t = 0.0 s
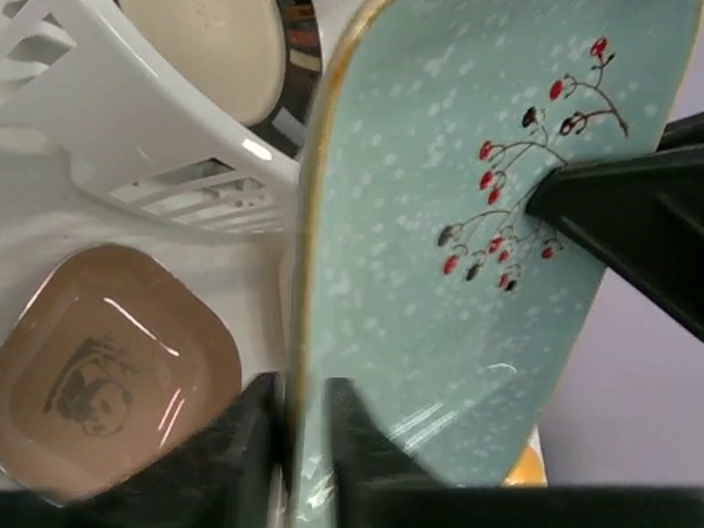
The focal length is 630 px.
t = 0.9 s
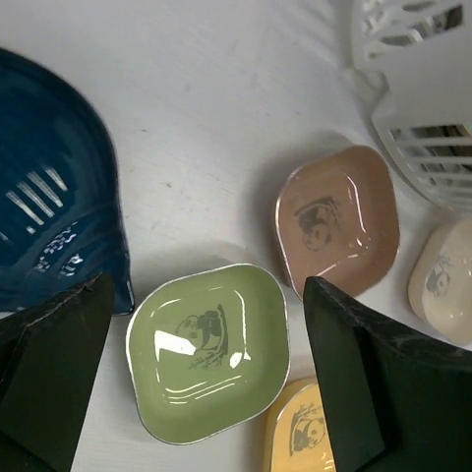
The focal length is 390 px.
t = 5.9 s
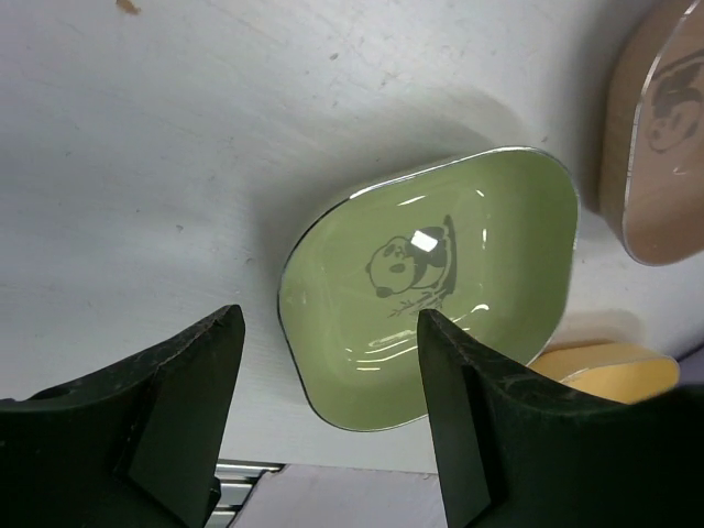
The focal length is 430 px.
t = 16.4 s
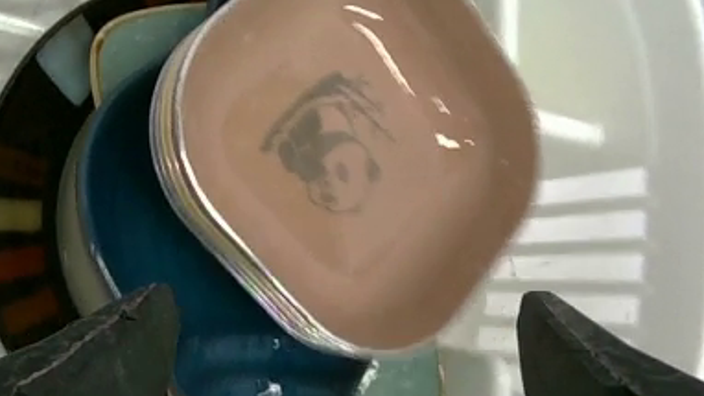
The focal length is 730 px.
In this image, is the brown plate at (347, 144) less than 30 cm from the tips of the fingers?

Yes.

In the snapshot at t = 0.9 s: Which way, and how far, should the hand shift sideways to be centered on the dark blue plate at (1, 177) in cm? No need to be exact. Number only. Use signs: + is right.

-14

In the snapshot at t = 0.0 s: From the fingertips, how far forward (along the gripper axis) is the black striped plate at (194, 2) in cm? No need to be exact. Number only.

34

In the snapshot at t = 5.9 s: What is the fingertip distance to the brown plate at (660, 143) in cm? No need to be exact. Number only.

21

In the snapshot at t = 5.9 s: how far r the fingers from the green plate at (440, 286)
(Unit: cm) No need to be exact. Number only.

11

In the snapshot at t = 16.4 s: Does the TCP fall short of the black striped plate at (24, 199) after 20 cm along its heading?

No.

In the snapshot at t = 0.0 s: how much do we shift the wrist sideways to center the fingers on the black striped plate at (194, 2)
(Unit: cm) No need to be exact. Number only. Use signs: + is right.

-8

